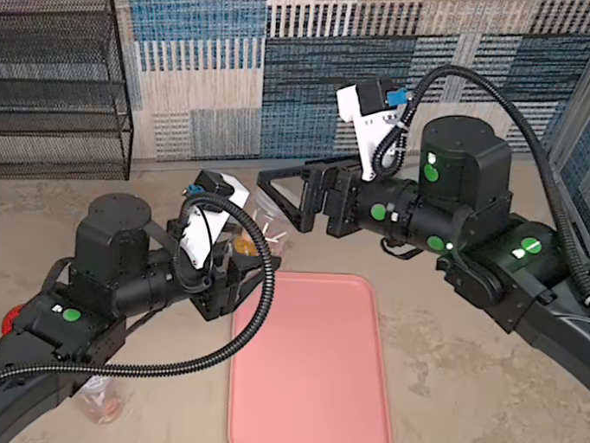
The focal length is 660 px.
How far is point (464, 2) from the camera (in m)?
1.027
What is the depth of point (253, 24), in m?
1.056
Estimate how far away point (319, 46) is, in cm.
109.1
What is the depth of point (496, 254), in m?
0.524
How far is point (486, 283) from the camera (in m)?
0.520
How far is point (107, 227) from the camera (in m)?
0.574
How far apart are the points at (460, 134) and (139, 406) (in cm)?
60.6
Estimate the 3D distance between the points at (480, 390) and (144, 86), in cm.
72.3
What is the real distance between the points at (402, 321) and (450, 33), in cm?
47.8
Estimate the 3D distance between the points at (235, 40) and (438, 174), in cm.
62.0
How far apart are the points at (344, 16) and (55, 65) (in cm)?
48.6
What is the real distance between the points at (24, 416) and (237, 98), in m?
0.774
